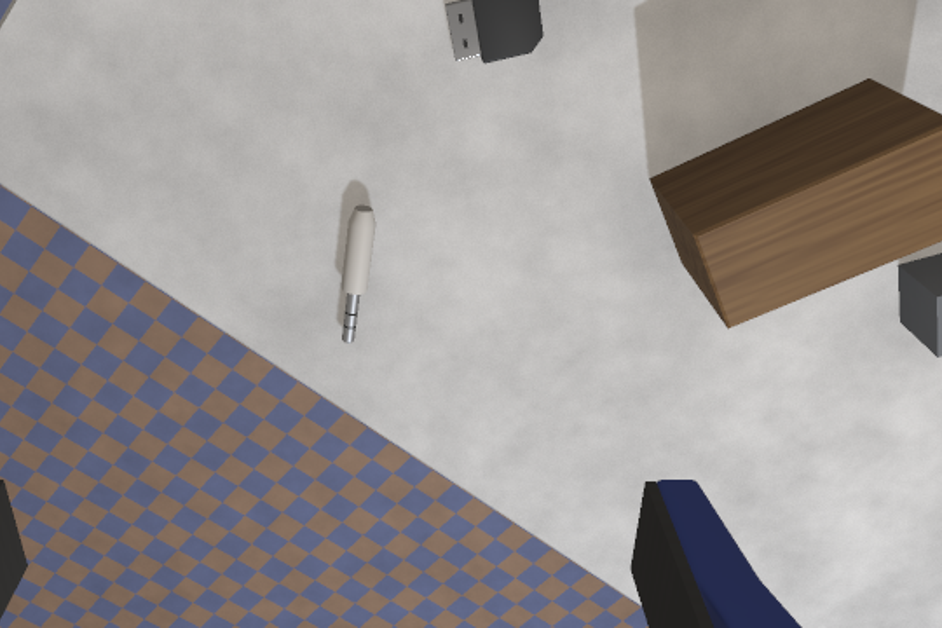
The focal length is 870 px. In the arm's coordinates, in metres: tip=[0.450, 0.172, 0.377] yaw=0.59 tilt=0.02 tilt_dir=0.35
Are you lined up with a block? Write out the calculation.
Block: at (808, 199)
Going straight down, the gripper lands at: (363, 42)
Error right in the image ≈ 0.172 m
Error up in the image ≈ -0.048 m
Image right, in the arm's axes = (cos(yaw), sin(yaw)) = (cos(0.59), sin(0.59)) = (0.831, 0.556)
Image up, in the arm's axes = (-sin(yaw), cos(yaw)) = (-0.556, 0.831)
Move = error right × image right + error up × image up = 0.172 × (0.831, 0.556) + (-0.048) × (-0.556, 0.831) = (0.170, 0.056) m
Goal = tip + move = (0.450, 0.172) + (0.170, 0.056) = (0.620, 0.228) m
Length of the move = √(0.170² + 0.056²) = 0.179 m
Lined up (within 0.02 m)? 0.179 ≥ 0.02, so no
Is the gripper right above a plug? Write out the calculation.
Plug: at (494, 28)
Going straight down, the gripper lands at: (363, 42)
Error right in the image ≈ 0.055 m
Error up in the image ≈ 0.007 m
Image right, in the arm's axes = (cos(yaw), sin(yaw)) = (cos(0.59), sin(0.59)) = (0.831, 0.556)
Image up, in the arm's axes = (-sin(yaw), cos(yaw)) = (-0.556, 0.831)
Move = error right × image right + error up × image up = 0.055 × (0.831, 0.556) + 0.007 × (-0.556, 0.831) = (0.042, 0.036) m
Goal = tip + move = (0.450, 0.172) + (0.042, 0.036) = (0.492, 0.208) m
Length of the move = √(0.042² + 0.036²) = 0.055 m
Lined up (within 0.02 m)? 0.055 ≥ 0.02, so no
